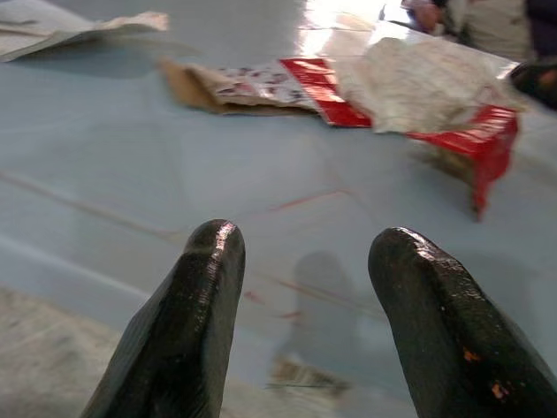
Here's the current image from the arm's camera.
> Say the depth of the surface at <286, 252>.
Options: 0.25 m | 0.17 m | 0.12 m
0.17 m
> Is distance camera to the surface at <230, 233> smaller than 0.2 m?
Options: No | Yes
Yes
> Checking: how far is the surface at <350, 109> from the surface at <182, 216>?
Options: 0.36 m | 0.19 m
0.19 m
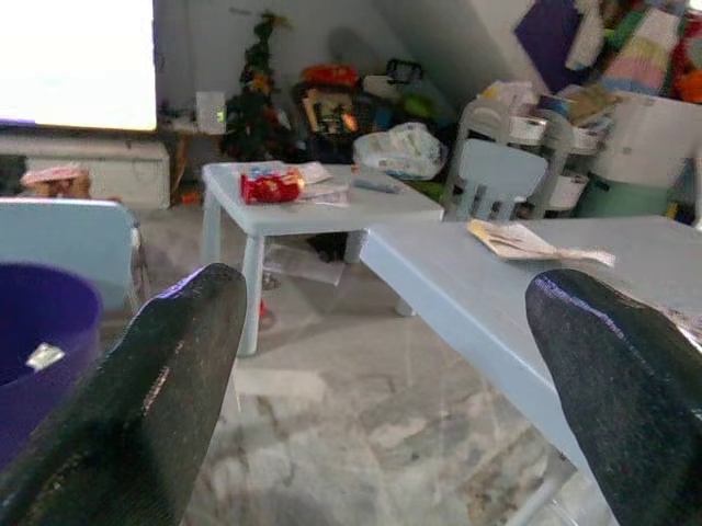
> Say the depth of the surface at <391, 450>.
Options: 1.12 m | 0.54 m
1.12 m
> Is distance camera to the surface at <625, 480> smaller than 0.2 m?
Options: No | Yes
Yes
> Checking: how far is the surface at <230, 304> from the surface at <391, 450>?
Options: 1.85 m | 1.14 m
1.14 m
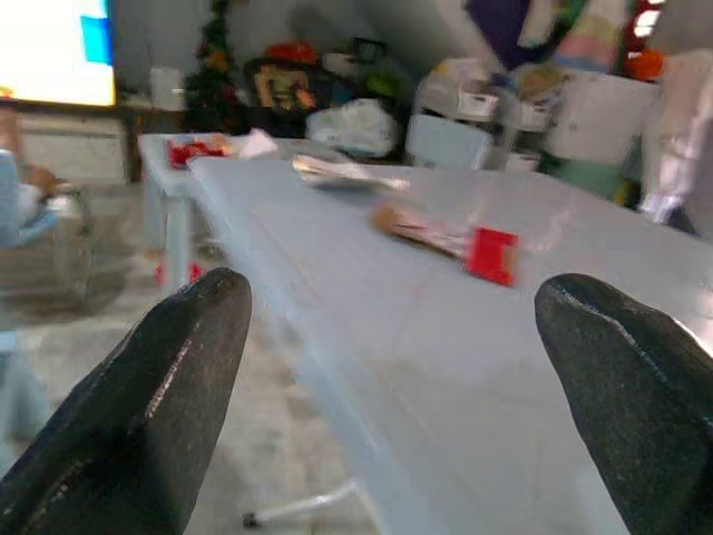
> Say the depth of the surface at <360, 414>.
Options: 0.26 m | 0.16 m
0.26 m
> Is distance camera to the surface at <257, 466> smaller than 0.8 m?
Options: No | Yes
No
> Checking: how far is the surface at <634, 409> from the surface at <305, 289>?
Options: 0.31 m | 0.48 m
0.31 m
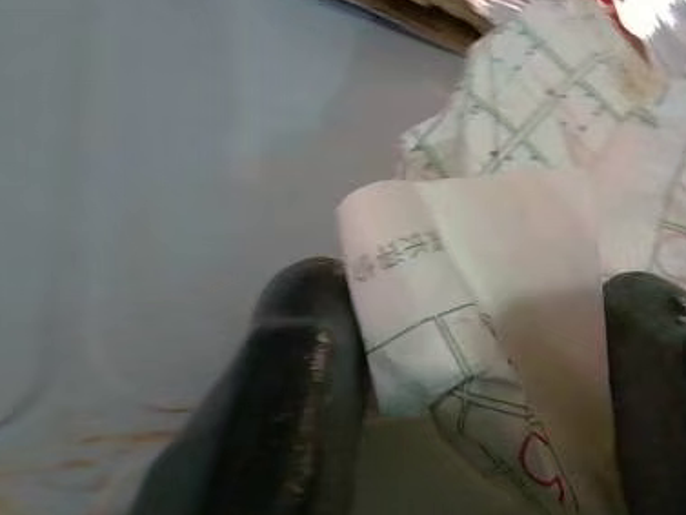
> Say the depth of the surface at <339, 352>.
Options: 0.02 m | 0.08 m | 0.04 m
0.08 m
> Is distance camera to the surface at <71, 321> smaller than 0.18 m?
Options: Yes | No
Yes
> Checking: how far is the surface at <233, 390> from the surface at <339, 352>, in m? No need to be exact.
0.01 m.
